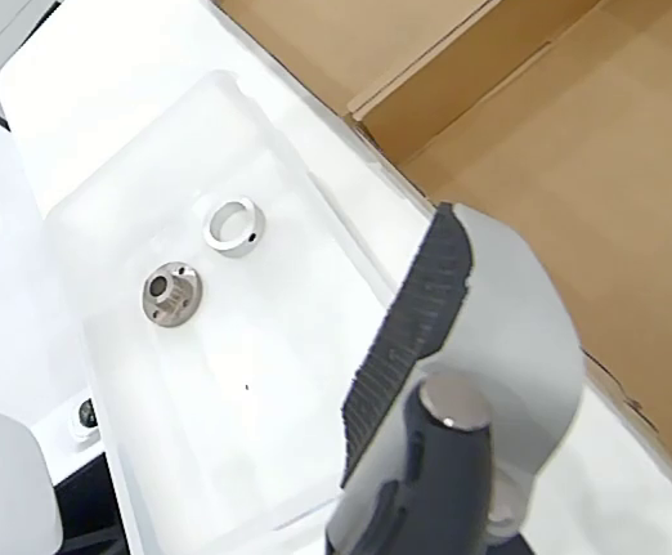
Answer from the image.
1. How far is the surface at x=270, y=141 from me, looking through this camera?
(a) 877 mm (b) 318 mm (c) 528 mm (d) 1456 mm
c
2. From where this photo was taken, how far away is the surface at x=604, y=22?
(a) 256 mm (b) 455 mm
b
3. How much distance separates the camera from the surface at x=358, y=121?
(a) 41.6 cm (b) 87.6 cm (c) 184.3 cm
a
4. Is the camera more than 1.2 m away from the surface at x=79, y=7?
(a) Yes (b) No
b
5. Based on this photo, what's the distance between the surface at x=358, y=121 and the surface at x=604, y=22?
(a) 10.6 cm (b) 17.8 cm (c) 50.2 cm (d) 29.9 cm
b
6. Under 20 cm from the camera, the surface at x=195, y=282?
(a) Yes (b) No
b
